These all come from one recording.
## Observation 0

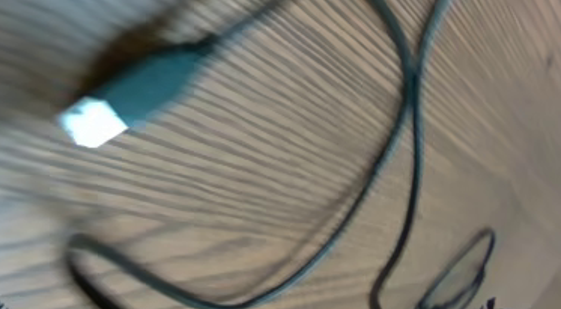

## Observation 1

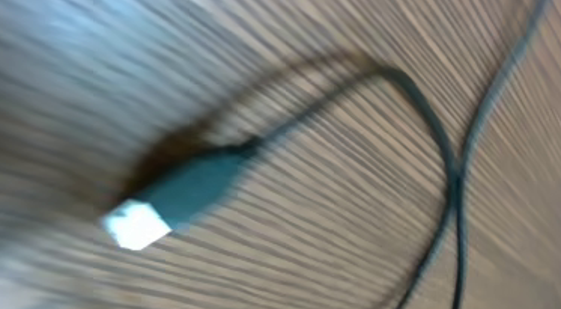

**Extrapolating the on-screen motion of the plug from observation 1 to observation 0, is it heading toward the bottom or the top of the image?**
the top

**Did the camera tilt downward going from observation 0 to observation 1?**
no

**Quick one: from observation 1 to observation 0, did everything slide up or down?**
up

